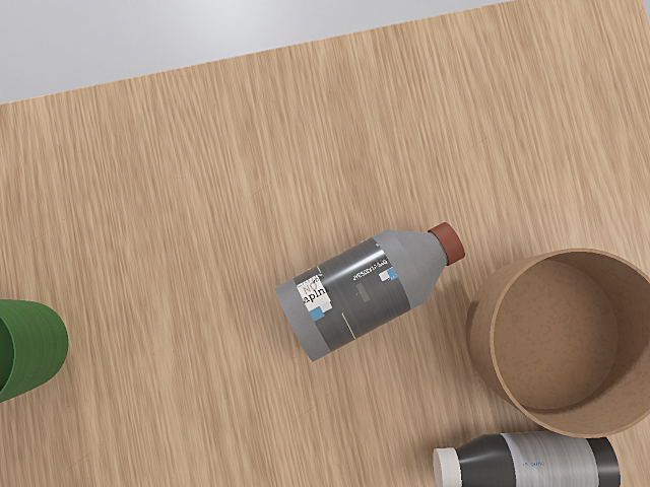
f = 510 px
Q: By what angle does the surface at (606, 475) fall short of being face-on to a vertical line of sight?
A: about 1°
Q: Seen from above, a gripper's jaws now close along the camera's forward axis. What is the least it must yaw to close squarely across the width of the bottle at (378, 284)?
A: about 28°
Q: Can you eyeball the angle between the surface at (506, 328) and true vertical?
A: about 90°
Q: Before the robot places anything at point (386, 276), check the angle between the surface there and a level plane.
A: about 1°
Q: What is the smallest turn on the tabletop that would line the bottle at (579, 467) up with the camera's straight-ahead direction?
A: about 87°
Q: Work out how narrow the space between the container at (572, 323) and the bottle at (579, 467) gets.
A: about 1 cm
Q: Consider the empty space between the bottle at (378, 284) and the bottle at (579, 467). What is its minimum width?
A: about 10 cm
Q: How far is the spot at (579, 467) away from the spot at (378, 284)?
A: about 18 cm
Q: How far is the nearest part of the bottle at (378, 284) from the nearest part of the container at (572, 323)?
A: about 3 cm
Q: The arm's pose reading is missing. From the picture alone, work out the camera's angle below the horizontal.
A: about 85°
